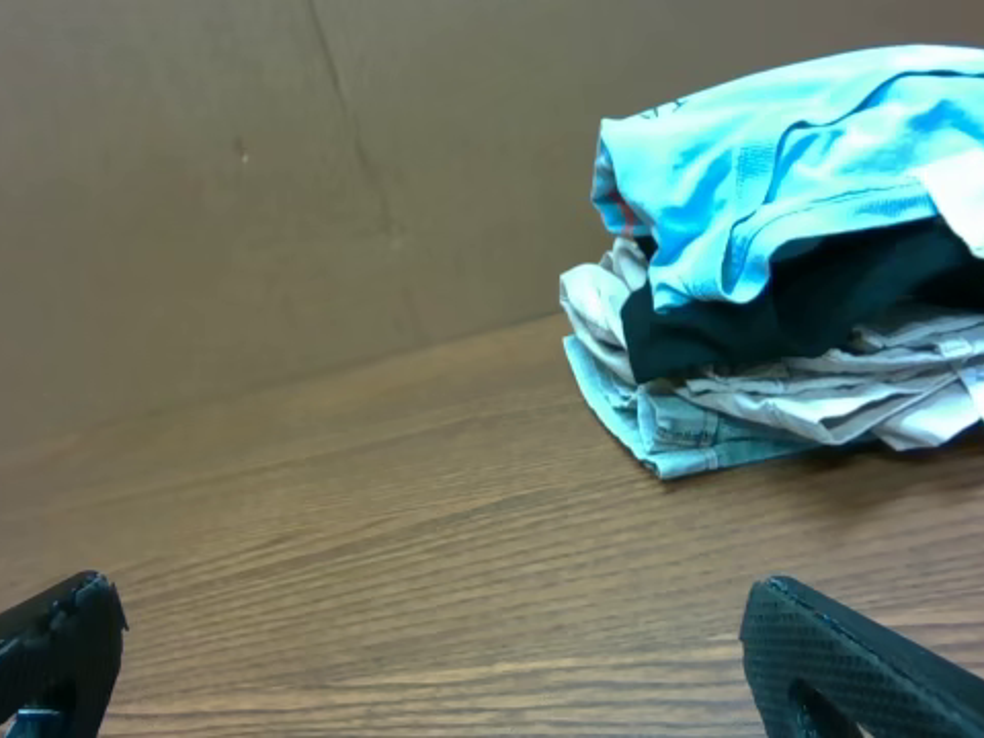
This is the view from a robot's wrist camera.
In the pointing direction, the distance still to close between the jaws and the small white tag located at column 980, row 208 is 21 cm.
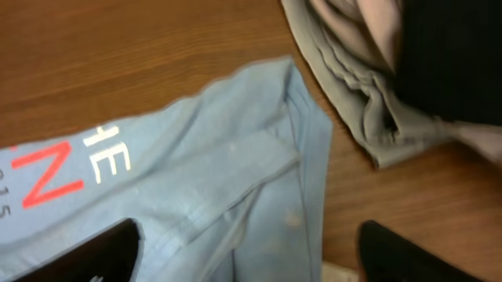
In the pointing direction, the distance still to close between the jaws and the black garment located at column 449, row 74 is 3 cm.
